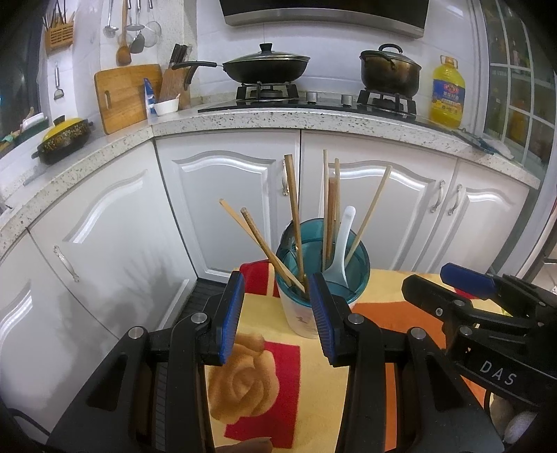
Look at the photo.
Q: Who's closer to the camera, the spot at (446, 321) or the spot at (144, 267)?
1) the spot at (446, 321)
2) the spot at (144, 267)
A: 1
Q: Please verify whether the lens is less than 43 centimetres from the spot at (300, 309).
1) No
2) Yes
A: 2
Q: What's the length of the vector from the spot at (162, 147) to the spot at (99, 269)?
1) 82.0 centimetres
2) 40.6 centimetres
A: 2
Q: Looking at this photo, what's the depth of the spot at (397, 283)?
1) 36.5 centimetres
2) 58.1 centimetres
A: 1
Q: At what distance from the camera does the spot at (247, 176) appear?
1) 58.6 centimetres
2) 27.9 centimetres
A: 1
